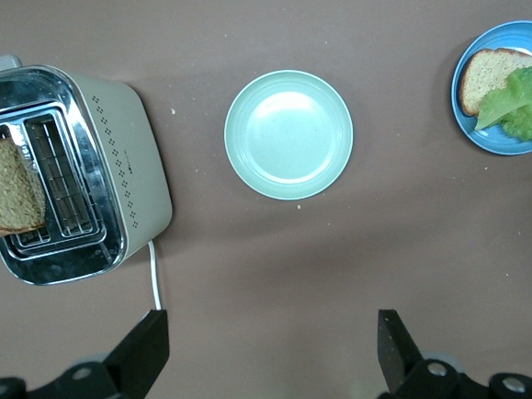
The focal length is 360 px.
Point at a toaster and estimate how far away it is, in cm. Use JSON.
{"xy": [80, 130], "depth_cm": 39.2}
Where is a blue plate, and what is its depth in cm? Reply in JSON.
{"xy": [531, 38], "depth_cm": 54.2}
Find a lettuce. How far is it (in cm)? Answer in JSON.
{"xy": [529, 108], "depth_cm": 52.1}
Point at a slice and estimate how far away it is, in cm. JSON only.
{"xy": [489, 68], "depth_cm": 53.7}
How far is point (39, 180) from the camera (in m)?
0.402
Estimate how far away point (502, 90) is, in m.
0.524
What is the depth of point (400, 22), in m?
0.545
